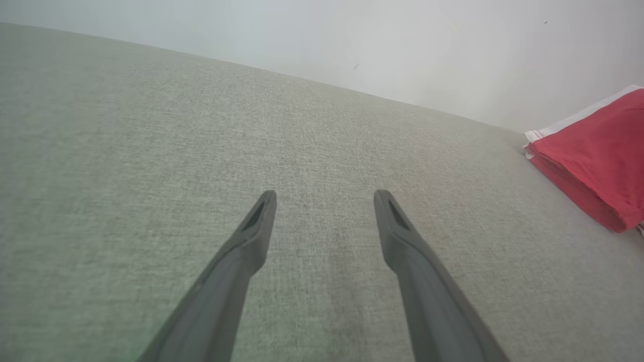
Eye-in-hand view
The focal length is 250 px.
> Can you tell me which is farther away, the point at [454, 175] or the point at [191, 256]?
point at [454, 175]
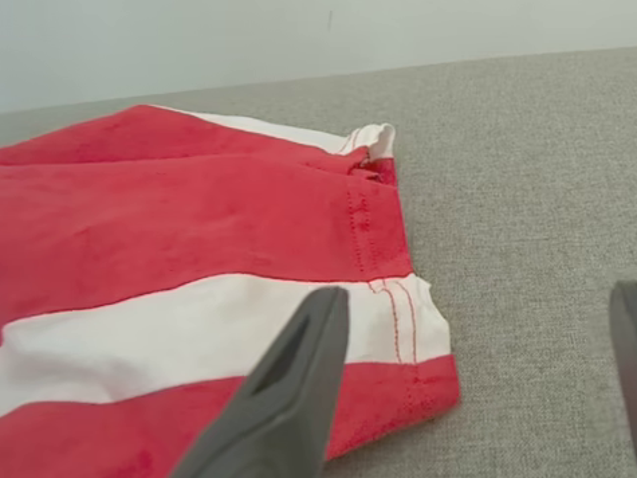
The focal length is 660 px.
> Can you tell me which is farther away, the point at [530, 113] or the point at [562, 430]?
point at [530, 113]
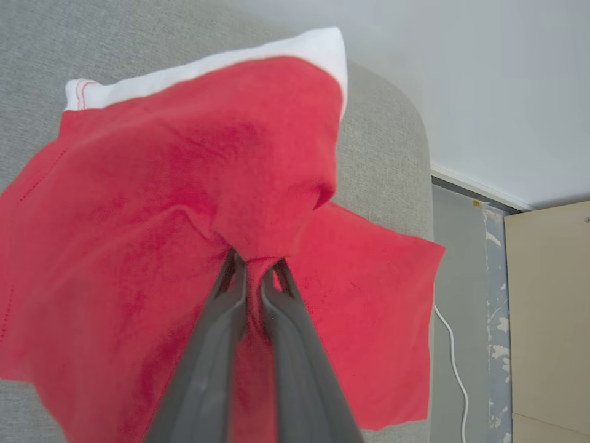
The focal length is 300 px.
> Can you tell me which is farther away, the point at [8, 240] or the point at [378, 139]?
point at [378, 139]
